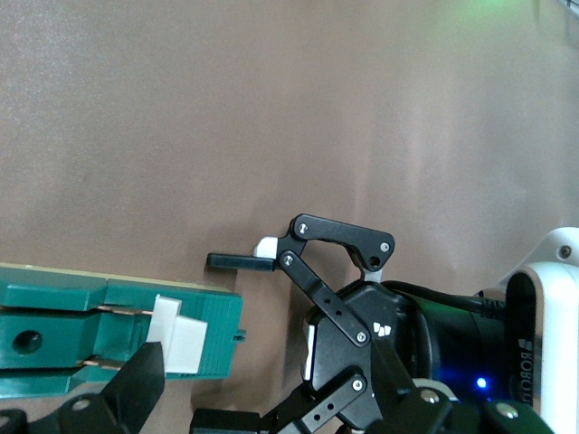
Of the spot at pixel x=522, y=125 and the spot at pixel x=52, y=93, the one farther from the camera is the spot at pixel x=522, y=125.
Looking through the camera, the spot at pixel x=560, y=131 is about 42.8cm away.
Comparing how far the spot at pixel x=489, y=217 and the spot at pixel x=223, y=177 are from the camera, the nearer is the spot at pixel x=223, y=177.
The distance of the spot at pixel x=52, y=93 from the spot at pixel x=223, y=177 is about 9.5cm.
